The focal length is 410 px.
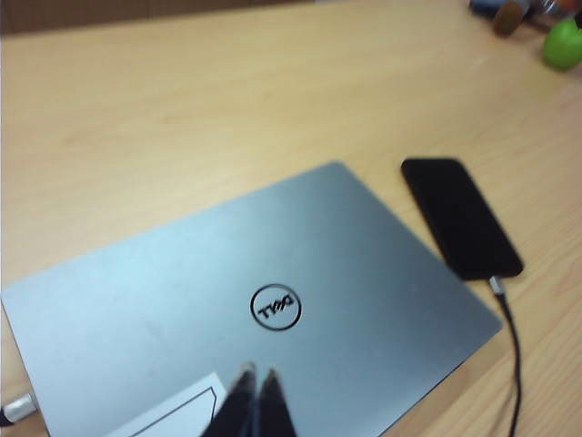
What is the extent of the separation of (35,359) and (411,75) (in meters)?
0.608

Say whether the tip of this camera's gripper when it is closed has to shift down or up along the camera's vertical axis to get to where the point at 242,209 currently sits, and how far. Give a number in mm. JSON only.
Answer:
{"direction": "up", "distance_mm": 47}

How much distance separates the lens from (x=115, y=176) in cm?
40.6

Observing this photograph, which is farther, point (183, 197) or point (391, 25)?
point (391, 25)

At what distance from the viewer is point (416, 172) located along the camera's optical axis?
47.6 cm

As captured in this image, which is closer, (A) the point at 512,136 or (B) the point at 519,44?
(A) the point at 512,136

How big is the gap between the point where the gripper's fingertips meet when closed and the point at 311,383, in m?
0.208

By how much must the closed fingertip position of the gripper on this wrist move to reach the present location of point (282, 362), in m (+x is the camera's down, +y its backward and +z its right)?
(0.064, -0.199, -0.002)

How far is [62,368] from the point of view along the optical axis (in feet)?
0.869

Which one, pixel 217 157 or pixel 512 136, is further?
pixel 512 136

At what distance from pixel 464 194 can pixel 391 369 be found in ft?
0.794

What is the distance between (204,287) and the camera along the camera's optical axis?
0.320 m

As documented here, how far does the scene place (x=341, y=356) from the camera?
30.6 cm

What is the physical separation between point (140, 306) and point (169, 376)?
0.057m

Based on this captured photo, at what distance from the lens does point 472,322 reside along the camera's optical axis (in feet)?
1.136

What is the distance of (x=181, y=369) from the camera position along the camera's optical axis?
27.8 cm

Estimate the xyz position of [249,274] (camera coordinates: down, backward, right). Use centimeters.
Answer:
(4.5, -33.6, -4.0)

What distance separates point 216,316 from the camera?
0.307m

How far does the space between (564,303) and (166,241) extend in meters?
0.378

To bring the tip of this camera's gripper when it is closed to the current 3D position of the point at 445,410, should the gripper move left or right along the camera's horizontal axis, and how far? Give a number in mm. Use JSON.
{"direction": "right", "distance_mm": 120}

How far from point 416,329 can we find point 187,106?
1.177 feet

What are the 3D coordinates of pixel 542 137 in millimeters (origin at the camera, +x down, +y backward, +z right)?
(-120, -602, 353)

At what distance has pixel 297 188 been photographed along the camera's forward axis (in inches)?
16.12

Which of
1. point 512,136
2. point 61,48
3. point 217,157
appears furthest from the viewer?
point 512,136

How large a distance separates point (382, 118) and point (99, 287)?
406mm

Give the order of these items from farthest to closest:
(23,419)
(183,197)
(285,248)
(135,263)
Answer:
(183,197)
(285,248)
(135,263)
(23,419)

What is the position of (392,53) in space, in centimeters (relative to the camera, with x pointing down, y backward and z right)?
(-27.6, -68.9, 15.6)
